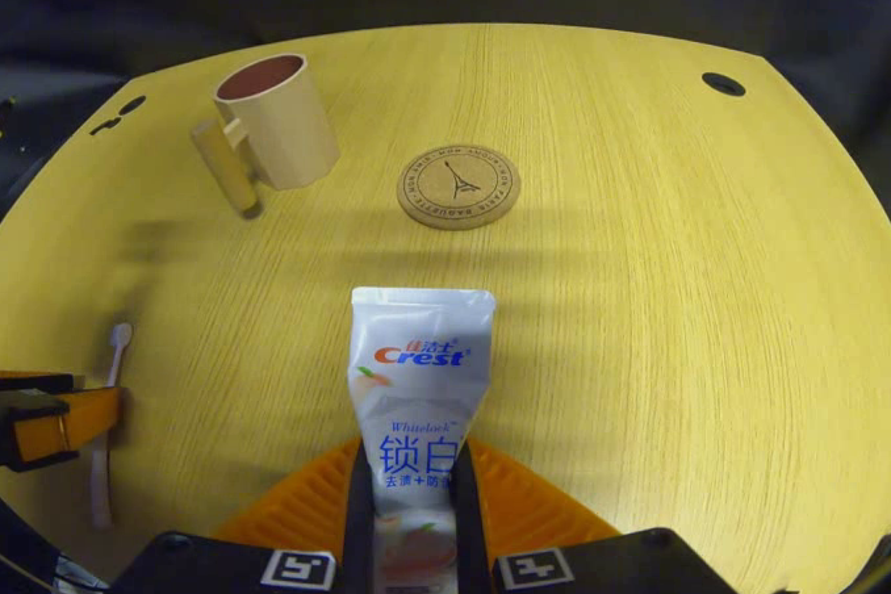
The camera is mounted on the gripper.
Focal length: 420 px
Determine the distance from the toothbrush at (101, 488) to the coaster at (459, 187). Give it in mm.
Estimated: 381 mm.

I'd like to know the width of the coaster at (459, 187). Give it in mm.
About 90 mm across.

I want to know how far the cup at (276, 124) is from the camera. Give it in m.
About 0.285 m from the camera.

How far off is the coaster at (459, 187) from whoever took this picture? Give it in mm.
Approximately 310 mm.

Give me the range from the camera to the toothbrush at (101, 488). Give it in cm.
Estimated at 20.7 cm.

